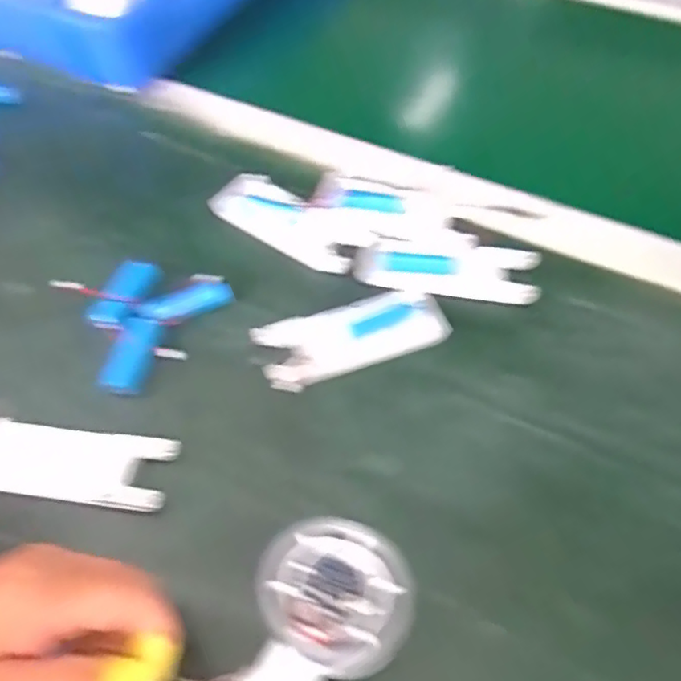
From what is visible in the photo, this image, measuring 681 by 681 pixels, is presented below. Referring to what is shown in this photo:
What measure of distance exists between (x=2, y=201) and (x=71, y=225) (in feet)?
0.206

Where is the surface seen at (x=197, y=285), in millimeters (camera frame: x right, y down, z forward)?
(-93, -36, 399)

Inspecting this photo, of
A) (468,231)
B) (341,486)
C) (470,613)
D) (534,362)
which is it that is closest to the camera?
(470,613)

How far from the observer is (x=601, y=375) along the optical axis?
374 mm

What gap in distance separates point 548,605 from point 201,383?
0.747 feet

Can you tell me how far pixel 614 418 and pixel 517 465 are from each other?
0.067 m

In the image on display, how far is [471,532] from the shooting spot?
323mm

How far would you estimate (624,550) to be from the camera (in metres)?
0.317

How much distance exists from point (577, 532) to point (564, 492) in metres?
0.021

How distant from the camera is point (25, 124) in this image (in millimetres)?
510

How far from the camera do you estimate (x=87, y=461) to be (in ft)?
1.101

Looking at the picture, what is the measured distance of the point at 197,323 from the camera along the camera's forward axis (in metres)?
0.393

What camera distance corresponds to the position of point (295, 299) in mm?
406

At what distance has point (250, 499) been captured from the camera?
0.335 meters

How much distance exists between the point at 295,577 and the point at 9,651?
0.113m

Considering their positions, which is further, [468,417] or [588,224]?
[588,224]

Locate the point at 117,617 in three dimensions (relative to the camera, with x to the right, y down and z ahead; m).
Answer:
(-0.092, 0.115, 0.254)

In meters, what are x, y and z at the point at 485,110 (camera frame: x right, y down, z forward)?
(0.292, -0.464, 1.235)

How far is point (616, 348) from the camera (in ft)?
1.257

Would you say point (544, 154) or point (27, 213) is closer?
point (27, 213)

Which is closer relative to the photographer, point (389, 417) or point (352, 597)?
point (352, 597)

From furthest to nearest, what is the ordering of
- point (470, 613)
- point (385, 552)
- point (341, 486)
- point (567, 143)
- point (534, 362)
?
point (567, 143) → point (534, 362) → point (341, 486) → point (470, 613) → point (385, 552)

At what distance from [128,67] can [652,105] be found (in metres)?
1.040
